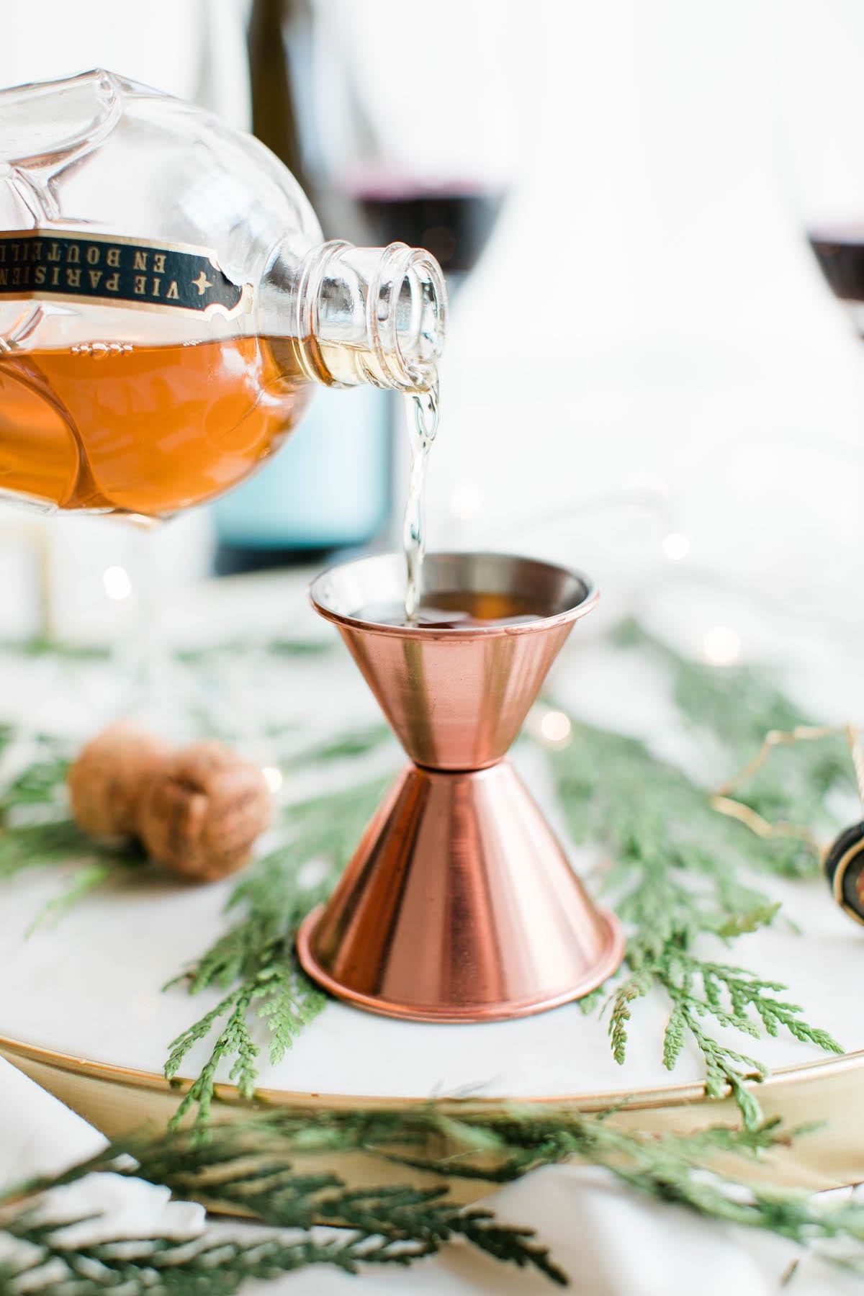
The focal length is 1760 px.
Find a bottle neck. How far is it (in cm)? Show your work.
Position in the image: (371, 317)
Opposite edges: (297, 288), (443, 343)
Span in the image = sqrt((443 - 297)^2 + (343 - 288)^2) = 156 px
Real span: about 2.6 cm
Depth = focal length * real span / span in the image = 1760 * 2.6 / 156 = 29.3 cm
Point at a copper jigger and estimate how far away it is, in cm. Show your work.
Position in the image: (456, 810)
Opposite edges: (452, 554), (460, 1020)
Span in the image = sqrt((460 - 452)^2 + (1020 - 554)^2) = 466 px
Real span: about 7.9 cm
Depth = focal length * real span / span in the image = 1760 * 7.9 / 466 = 29.8 cm
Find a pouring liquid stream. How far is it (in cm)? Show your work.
Position in the image: (417, 492)
Opposite edges: (410, 623), (435, 380)
Span in the image = sqrt((435 - 410)^2 + (623 - 380)^2) = 244 px
Real span: about 4.3 cm
Depth = focal length * real span / span in the image = 1760 * 4.3 / 244 = 31.0 cm
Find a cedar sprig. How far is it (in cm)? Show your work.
Position in the image: (687, 884)
Opposite edges: (632, 631), (753, 1125)
Span in the image = sqrt((753 - 632)^2 + (1125 - 631)^2) = 509 px
Real span: about 9.9 cm
Depth = focal length * real span / span in the image = 1760 * 9.9 / 509 = 34.2 cm
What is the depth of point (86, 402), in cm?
29.4
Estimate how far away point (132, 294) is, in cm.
28.8
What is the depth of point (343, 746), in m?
0.408
